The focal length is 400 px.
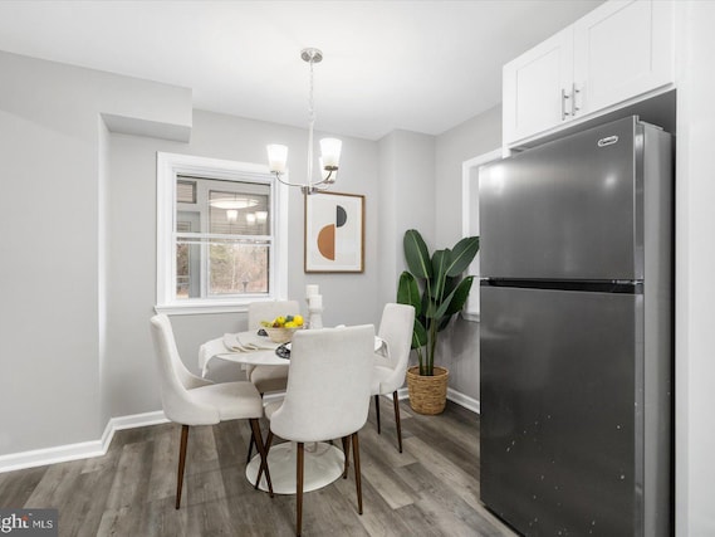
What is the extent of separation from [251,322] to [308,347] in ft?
5.37

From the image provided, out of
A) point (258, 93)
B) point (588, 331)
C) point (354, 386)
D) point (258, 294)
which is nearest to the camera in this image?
point (588, 331)

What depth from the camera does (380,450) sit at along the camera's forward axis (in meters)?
2.69

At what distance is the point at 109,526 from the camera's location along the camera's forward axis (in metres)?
1.94

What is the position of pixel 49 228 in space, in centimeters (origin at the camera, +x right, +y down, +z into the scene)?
(-196, -26, 262)

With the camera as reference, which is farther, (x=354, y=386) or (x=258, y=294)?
(x=258, y=294)

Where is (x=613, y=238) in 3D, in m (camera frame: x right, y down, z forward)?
(0.93, -0.11, 1.40)

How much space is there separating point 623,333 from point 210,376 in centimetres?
312

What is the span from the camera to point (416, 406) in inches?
134

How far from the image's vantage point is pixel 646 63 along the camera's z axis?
1463 mm

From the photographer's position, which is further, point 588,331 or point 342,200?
point 342,200

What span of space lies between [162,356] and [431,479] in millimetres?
1641

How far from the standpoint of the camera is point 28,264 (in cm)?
258

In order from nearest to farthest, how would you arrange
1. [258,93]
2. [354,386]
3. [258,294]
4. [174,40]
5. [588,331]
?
1. [588,331]
2. [354,386]
3. [174,40]
4. [258,93]
5. [258,294]

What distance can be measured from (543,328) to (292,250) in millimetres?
2501

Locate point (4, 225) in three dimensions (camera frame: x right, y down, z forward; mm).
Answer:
(-2162, -262, 2528)

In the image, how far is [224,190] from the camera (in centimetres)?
358

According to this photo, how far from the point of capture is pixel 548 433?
5.39ft

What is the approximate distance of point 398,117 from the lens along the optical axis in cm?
346

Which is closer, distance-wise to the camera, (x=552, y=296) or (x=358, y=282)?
(x=552, y=296)

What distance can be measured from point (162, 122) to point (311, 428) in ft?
7.79

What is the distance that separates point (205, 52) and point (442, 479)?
2940mm

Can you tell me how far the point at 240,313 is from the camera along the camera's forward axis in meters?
3.51
